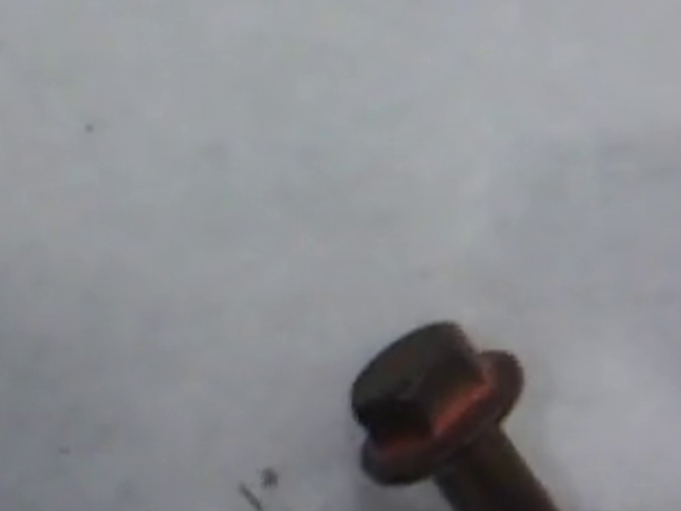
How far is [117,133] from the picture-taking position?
0.123 m

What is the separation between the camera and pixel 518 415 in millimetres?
127

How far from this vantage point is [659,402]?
12.6 cm

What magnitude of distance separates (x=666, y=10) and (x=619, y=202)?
0.021 meters

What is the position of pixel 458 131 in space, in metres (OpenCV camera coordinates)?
(0.013, -0.014, 0.120)

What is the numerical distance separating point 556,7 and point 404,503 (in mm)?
60

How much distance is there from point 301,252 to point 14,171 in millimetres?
32

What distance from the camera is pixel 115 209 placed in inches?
4.92

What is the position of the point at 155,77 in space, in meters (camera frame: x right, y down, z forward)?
(-0.020, -0.019, 0.121)

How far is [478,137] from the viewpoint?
120 millimetres

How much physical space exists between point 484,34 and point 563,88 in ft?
0.034

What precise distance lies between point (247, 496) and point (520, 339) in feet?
0.125

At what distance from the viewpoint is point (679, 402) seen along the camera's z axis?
4.94 inches

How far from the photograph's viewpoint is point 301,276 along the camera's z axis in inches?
4.93

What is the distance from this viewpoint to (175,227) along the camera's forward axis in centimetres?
12.5

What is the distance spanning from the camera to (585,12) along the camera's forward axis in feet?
0.378

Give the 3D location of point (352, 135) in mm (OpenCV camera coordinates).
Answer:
(1, -13, 121)

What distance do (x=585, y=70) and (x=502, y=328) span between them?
0.030m
